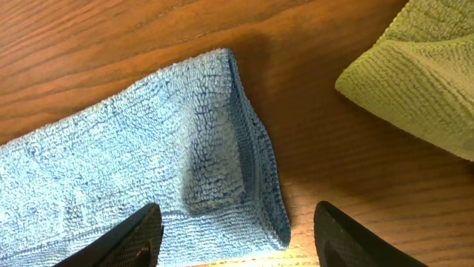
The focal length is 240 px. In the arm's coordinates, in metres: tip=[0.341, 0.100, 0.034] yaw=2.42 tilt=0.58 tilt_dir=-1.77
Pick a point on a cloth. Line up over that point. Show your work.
Cloth: pixel (167, 145)
Spot straight below the gripper: (251, 206)
Gap right in the image ≈ -0.050 m
Gap up in the image ≈ 0.029 m
Image right, in the arm's axes = (cos(yaw), sin(yaw)) = (cos(2.42), sin(2.42)) = (-0.751, 0.661)
Image up, in the arm's axes = (-sin(yaw), cos(yaw)) = (-0.661, -0.751)
Move = gap right * image right + gap up * image up = -0.050 * (-0.751, 0.661) + 0.029 * (-0.661, -0.751) = (0.018, -0.055) m
Target = tip + move = (0.341, 0.100) + (0.018, -0.055) = (0.359, 0.045) m
Distance to move = sqrt(0.018^2 + (-0.055)^2) = 0.058 m
Lined up before moving (within 0.02 m)? 0.058 >= 0.02, so no
